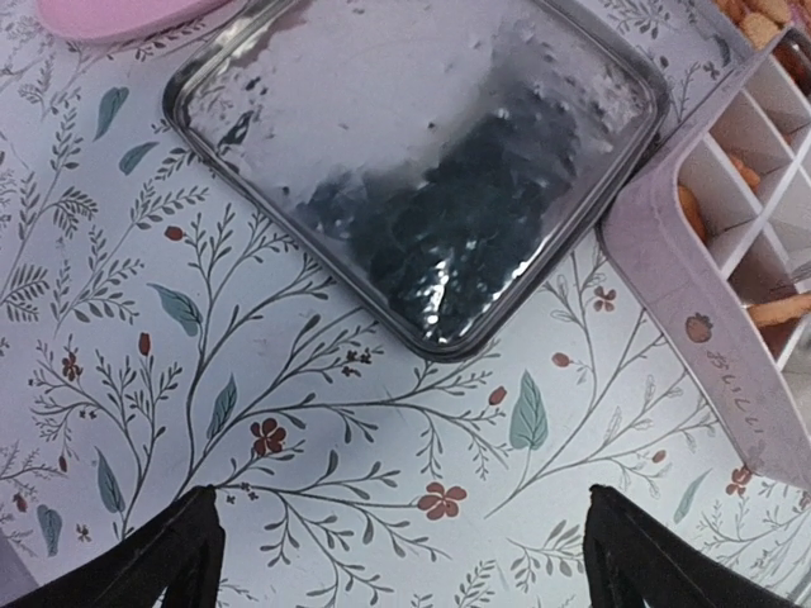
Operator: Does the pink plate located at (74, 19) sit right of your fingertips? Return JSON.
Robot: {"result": false}
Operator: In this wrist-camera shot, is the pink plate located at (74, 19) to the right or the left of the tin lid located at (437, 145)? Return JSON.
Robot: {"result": "left"}
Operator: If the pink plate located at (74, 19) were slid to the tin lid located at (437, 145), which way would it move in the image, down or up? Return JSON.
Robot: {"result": "down"}
